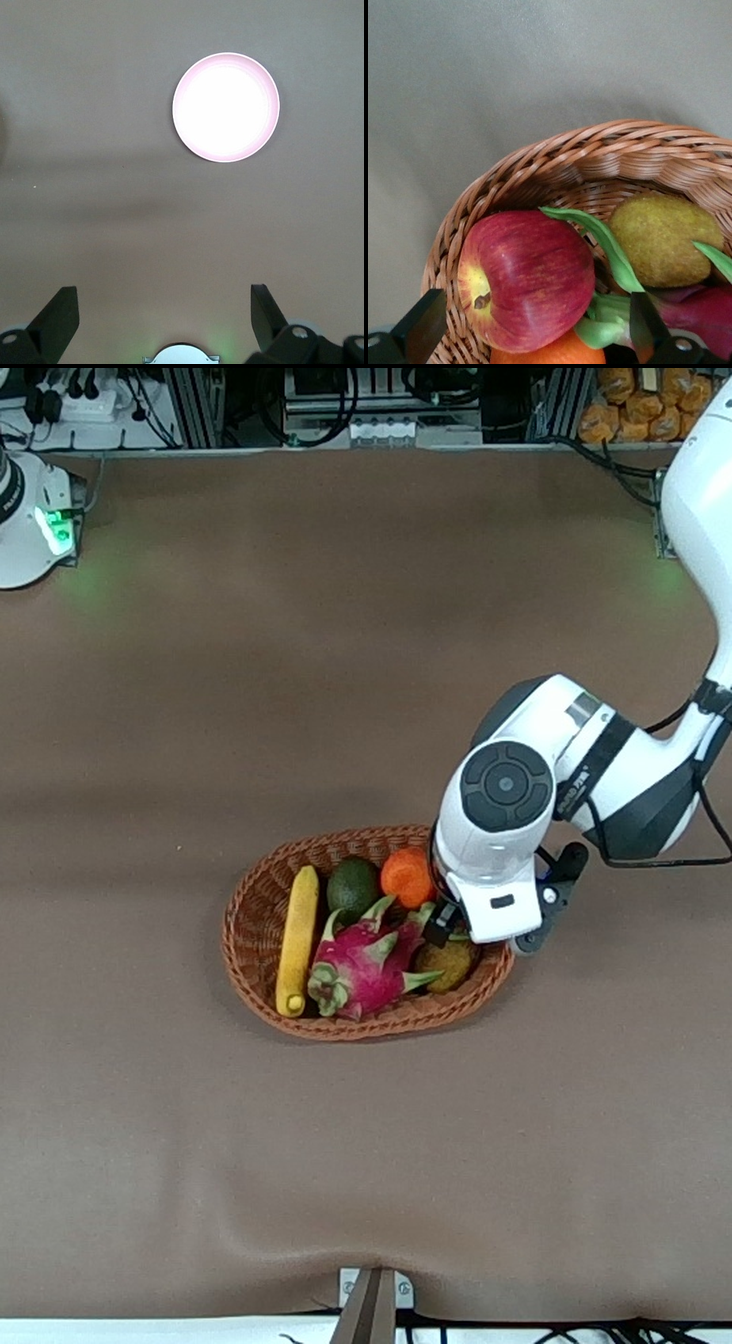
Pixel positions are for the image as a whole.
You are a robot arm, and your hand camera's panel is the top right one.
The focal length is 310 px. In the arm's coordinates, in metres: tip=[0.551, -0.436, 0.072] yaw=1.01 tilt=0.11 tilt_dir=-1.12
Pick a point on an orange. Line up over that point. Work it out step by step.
Orange: at (548, 358)
Going straight down, the gripper lands at: (538, 309)
Offset right in the picture ≈ 0.006 m
Offset up in the picture ≈ -0.030 m
Picture right, in the arm's axes = (cos(yaw), sin(yaw)) = (cos(1.01), sin(1.01)) = (0.532, 0.847)
Picture up, in the arm's axes = (-sin(yaw), cos(yaw)) = (-0.847, 0.532)
Move = offset right * picture right + offset up * picture up = 0.006 * (0.532, 0.847) + (-0.030) * (-0.847, 0.532) = (0.029, -0.011) m
Target = tip + move = (0.551, -0.436) + (0.029, -0.011) = (0.580, -0.447) m
Distance to move = sqrt(0.029^2 + (-0.011)^2) = 0.031 m
Lined up before moving (within 0.02 m)? 0.031 >= 0.02, so no
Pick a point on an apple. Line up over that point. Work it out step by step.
Apple: at (527, 281)
Going straight down, the gripper lands at: (538, 309)
Offset right in the picture ≈ -0.001 m
Offset up in the picture ≈ 0.026 m
Picture right, in the arm's axes = (cos(yaw), sin(yaw)) = (cos(1.01), sin(1.01)) = (0.532, 0.847)
Picture up, in the arm's axes = (-sin(yaw), cos(yaw)) = (-0.847, 0.532)
Move = offset right * picture right + offset up * picture up = -0.001 * (0.532, 0.847) + 0.026 * (-0.847, 0.532) = (-0.023, 0.013) m
Target = tip + move = (0.551, -0.436) + (-0.023, 0.013) = (0.528, -0.423) m
Distance to move = sqrt((-0.023)^2 + 0.013^2) = 0.026 m
Lined up before moving (within 0.02 m)? 0.026 >= 0.02, so no
